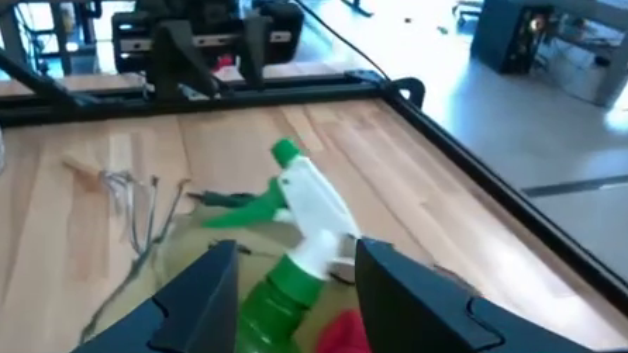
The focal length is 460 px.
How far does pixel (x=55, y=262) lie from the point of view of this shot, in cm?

Somewhere near 41.0 centimeters.

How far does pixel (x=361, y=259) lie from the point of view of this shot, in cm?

Somewhere near 10.4 centimeters.

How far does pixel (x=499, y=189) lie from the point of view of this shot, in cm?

Somewhere near 57.5 centimeters.

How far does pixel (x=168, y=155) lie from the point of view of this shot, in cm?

Somewhere near 58.7 centimeters.

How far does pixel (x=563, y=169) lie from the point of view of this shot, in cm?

Somewhere near 242.4 centimeters.

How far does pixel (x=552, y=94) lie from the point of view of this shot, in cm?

Somewhere near 324.5 centimeters.

